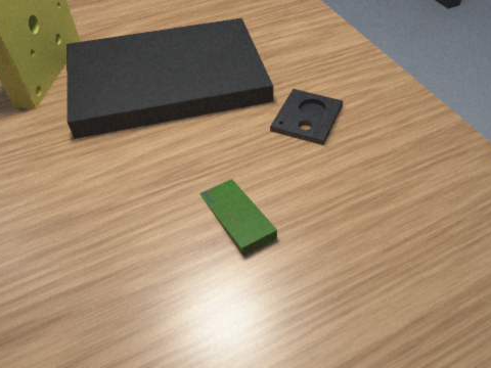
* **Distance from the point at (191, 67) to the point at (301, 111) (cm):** 15.8 centimetres
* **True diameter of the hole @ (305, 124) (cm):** 1.7 centimetres
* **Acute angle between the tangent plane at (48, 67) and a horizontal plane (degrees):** 90°
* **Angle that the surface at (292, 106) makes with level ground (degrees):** 0°
